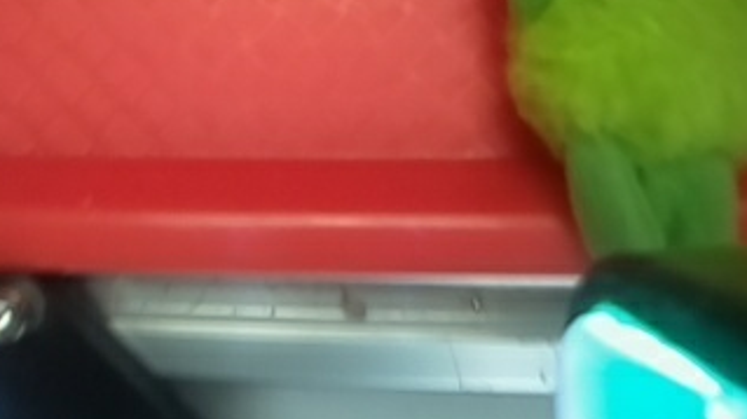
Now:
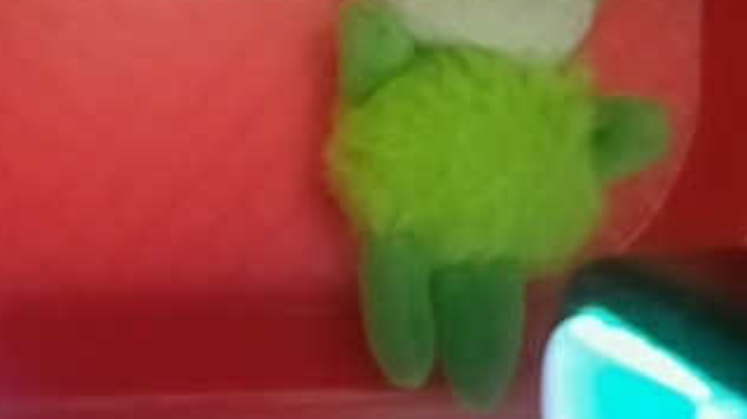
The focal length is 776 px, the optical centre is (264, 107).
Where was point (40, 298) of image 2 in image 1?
[182, 136]
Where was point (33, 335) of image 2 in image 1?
[175, 169]
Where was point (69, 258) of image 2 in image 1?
[211, 97]
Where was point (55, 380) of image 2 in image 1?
[195, 200]
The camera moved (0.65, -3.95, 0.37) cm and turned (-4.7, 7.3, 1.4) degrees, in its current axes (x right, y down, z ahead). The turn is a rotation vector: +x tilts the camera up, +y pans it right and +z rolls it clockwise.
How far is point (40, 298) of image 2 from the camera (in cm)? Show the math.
Same point in image 1: (182, 136)
Lens distortion: small
With the camera's turn undone = (182, 136) rotated by (4.7, -7.3, -1.4) degrees = (80, 75)
Shift in y = 75 - 298 = -223 px
Pixels from centre = 75 - 107 = -32 px
Depth = (focal length * move down - pixels from centre * move ahead) / shift = (776 * (-3.95) - (-32) * 0.37) / (-223) = (-3065.2 - (-11.84)) / (-223) = -3053.36 / (-223) = 13.7 cm
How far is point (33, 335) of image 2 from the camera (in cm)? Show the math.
Same point in image 1: (175, 169)
Lens distortion: small
With the camera's turn undone = (175, 169) rotated by (4.7, -7.3, -1.4) degrees = (74, 109)
Shift in y = 109 - 335 = -226 px
Pixels from centre = 109 - 107 = 2 px
Depth = (focal length * move down - pixels from centre * move ahead) / shift = (776 * (-3.95) - 2 * 0.37) / (-226) = (-3065.2 - 0.74) / (-226) = -3065.94 / (-226) = 13.6 cm
